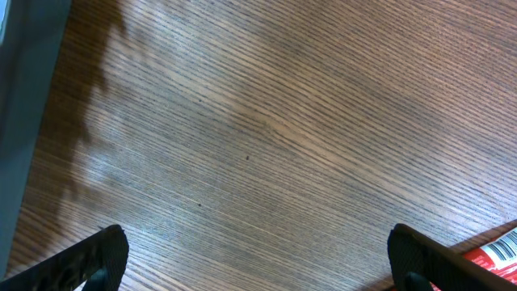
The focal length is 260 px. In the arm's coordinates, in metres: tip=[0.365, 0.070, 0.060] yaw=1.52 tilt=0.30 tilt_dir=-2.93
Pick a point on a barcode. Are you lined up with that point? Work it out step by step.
Barcode: pixel (503, 246)
Going straight down, the gripper lands at: (267, 180)
Offset right in the image ≈ 0.143 m
Offset up in the image ≈ -0.037 m
Image right, in the arm's axes = (cos(yaw), sin(yaw)) = (cos(1.52), sin(1.52)) = (0.051, 0.999)
Image up, in the arm's axes = (-sin(yaw), cos(yaw)) = (-0.999, 0.051)
Move = offset right × image right + offset up × image up = 0.143 × (0.051, 0.999) + (-0.037) × (-0.999, 0.051) = (0.044, 0.141) m
Goal = tip + move = (0.365, 0.070) + (0.044, 0.141) = (0.409, 0.211) m
Length of the move = √(0.044² + 0.141²) = 0.148 m
Lined up (within 0.02 m)? 0.148 ≥ 0.02, so no
